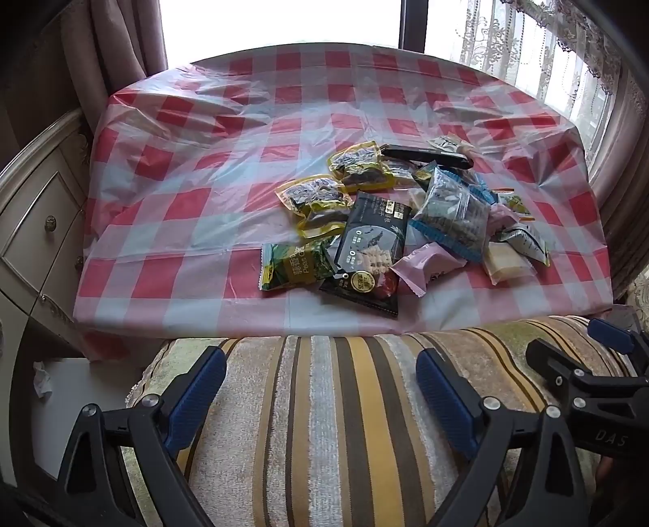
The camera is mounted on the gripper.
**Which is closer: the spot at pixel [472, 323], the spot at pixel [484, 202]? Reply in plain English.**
When the spot at pixel [472, 323] and the spot at pixel [484, 202] are compared by distance to the camera, the closer is the spot at pixel [472, 323].

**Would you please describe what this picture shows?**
Two black grippers with blue pads are in front of a table covered with a checked cloth, on which a pile of assorted packets sits near a window.

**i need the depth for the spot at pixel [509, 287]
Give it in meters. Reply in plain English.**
The depth of the spot at pixel [509, 287] is 0.206 meters.

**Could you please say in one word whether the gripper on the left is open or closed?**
Open

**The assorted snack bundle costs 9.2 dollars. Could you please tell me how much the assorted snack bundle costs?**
The assorted snack bundle costs 9.2 dollars.

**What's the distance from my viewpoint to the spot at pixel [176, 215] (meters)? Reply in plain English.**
From where the picture was taken, the spot at pixel [176, 215] is about 0.273 meters away.

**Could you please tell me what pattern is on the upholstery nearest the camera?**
Multicoloured stripes

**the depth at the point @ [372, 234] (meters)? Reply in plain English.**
The z-distance from the camera to the point @ [372, 234] is 0.223 meters.

